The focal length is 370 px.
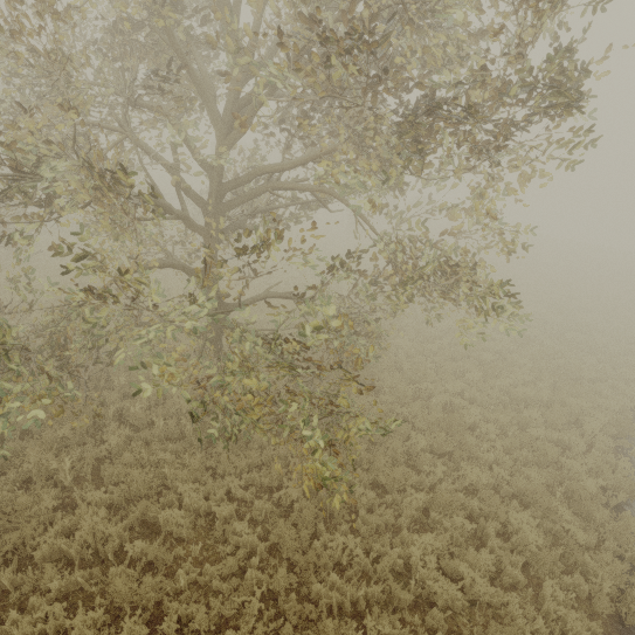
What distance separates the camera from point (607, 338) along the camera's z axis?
57.3 feet

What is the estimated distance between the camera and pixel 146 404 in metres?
9.09

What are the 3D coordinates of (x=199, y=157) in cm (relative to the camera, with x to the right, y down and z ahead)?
(-227, -304, 726)

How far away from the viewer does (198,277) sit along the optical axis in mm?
5627

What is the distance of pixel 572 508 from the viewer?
8.33 m

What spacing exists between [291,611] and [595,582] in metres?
5.76

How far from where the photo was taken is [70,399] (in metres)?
5.98

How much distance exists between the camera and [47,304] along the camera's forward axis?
12738 mm

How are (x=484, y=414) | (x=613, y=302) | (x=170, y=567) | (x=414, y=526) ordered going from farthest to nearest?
(x=613, y=302) > (x=484, y=414) > (x=414, y=526) > (x=170, y=567)

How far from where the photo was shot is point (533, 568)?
6946 millimetres

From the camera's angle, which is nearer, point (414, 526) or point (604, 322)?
point (414, 526)

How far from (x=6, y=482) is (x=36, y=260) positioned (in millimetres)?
13439

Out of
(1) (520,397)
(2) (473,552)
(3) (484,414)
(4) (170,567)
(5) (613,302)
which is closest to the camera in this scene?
(4) (170,567)

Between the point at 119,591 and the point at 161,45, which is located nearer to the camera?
the point at 119,591

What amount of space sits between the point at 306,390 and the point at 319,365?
53 cm

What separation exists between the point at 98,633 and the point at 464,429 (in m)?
9.14

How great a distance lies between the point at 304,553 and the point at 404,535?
190cm

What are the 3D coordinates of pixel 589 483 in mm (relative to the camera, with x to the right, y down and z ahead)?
(6210, 3817, 8520)

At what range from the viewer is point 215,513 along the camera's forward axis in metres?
7.07

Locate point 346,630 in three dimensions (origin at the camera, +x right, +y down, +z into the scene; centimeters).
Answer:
(43, 469, 536)

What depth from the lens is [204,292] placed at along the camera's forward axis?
573cm

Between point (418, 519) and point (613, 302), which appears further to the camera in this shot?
point (613, 302)

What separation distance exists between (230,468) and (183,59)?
7.75 metres
